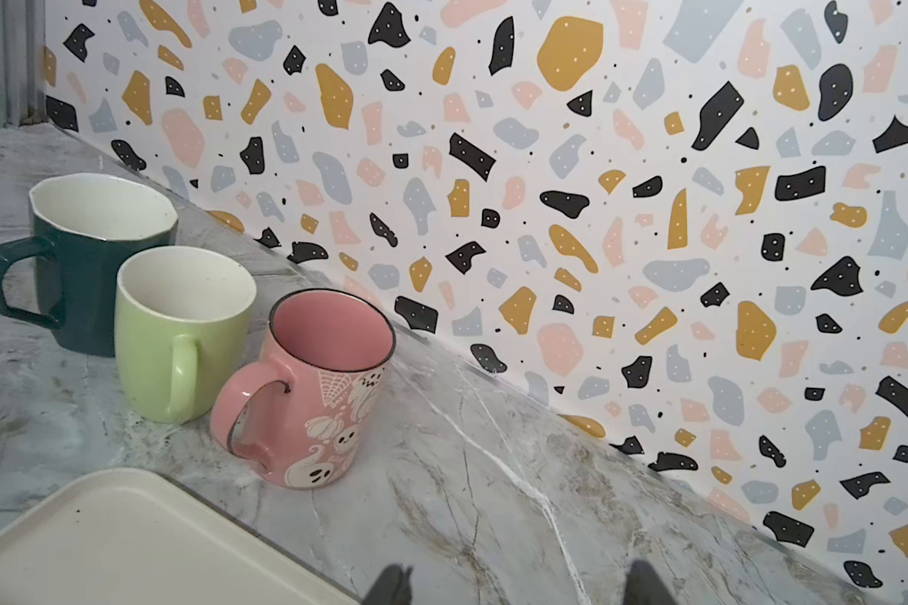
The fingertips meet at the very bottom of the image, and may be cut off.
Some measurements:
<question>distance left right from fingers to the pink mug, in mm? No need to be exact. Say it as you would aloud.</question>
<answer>Left: one hundred thirty-four millimetres.</answer>
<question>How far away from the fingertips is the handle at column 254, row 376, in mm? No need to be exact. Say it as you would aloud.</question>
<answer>Two hundred sixty-eight millimetres.</answer>
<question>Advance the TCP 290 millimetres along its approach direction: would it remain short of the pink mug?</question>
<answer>No.</answer>
